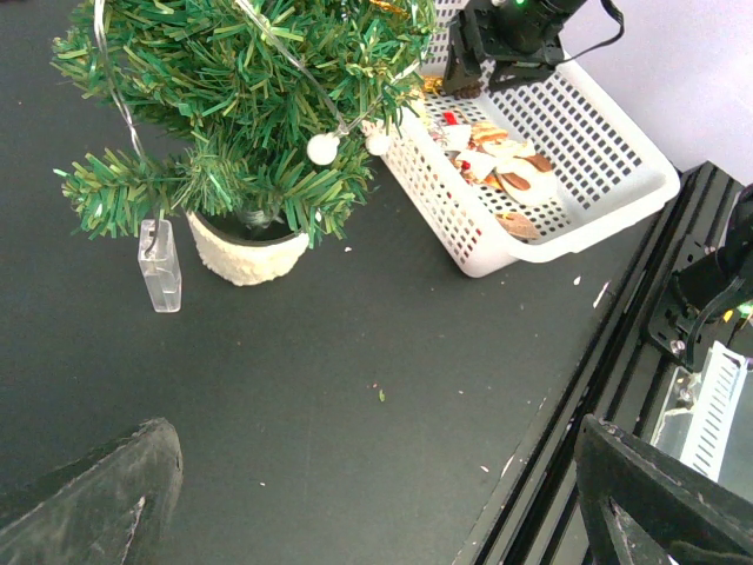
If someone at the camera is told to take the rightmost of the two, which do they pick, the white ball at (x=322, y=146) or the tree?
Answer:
the white ball
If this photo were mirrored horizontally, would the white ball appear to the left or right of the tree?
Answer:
left
